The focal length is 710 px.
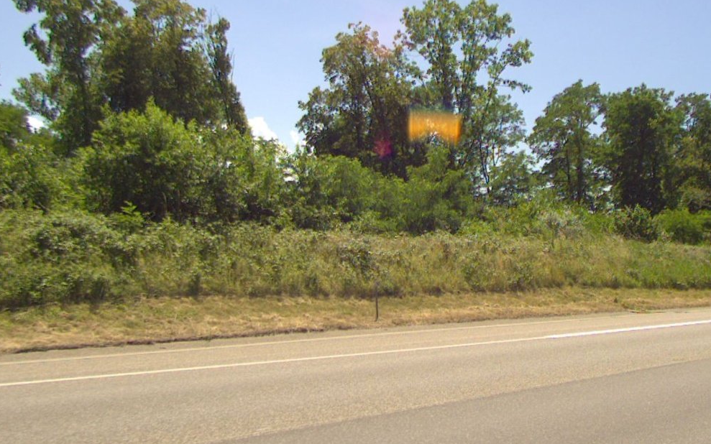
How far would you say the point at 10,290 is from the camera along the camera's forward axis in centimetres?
1421

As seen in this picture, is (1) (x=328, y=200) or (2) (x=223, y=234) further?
(1) (x=328, y=200)

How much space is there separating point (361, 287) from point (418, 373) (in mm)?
10317

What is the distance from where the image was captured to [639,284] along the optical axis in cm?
2860

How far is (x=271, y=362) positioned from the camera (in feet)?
36.3

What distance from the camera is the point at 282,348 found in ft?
42.7

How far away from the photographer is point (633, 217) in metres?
44.1

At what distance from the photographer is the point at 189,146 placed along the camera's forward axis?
2086 cm

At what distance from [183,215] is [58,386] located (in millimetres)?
12353

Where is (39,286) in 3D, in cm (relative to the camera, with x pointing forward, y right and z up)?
(1479, -645, -128)

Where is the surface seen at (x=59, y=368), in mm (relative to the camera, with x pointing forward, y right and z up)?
(10640, -4393, -2099)

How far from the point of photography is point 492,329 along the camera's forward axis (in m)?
16.9

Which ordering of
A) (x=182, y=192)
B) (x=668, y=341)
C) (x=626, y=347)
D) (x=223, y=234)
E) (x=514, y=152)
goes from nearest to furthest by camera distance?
(x=626, y=347), (x=668, y=341), (x=223, y=234), (x=182, y=192), (x=514, y=152)

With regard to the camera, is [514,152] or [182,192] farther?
[514,152]

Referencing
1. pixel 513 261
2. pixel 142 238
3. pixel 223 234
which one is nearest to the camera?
pixel 142 238

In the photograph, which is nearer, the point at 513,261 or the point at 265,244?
the point at 265,244

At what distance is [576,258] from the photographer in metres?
27.1

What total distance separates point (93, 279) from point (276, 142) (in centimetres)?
1255

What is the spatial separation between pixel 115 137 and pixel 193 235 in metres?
4.59

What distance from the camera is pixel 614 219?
45.9 meters

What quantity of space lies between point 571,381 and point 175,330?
8.37 metres

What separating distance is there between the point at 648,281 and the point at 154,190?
20327mm

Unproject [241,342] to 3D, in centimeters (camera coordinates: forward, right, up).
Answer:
(1422, -226, -232)
